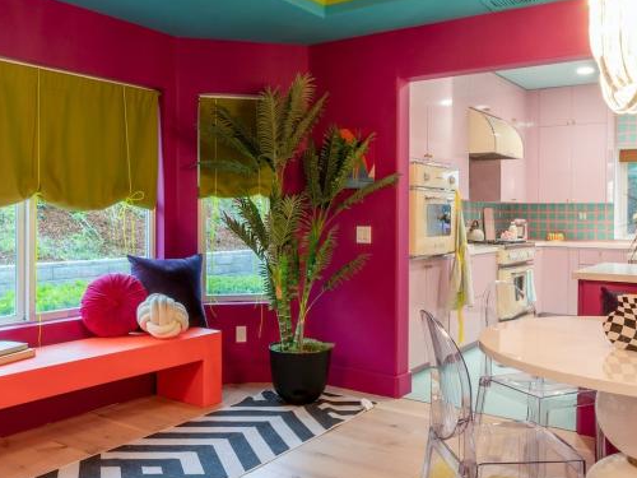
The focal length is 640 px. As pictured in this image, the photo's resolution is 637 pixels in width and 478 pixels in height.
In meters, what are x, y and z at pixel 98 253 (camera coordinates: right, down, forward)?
(-1.38, 0.08, 3.98)

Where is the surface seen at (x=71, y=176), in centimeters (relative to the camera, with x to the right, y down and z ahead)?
(-146, -37, 373)

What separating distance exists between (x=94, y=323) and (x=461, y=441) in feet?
7.88

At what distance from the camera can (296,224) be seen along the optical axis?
3.95 m

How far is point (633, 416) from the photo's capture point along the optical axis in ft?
7.17

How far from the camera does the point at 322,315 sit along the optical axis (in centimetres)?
450

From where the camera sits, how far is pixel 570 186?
6.81m

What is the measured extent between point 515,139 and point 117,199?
4.01 meters

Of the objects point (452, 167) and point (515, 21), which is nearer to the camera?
point (515, 21)

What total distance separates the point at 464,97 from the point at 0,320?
388cm

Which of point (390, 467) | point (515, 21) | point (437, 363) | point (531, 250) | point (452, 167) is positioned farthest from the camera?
point (531, 250)

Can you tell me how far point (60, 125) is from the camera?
3.66 m

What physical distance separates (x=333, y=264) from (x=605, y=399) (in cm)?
239

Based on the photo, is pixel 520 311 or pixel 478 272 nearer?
pixel 520 311

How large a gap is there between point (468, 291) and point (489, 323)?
1.83 meters

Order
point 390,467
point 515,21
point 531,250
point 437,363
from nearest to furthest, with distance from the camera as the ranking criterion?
point 437,363 < point 390,467 < point 515,21 < point 531,250

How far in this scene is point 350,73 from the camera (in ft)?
14.2

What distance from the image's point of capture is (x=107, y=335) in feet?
12.3

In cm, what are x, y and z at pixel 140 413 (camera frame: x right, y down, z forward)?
(-104, 102, 378)

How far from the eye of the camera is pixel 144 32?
406 cm

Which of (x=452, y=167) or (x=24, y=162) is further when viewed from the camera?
(x=452, y=167)

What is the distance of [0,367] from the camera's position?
306cm

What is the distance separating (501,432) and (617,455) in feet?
1.60
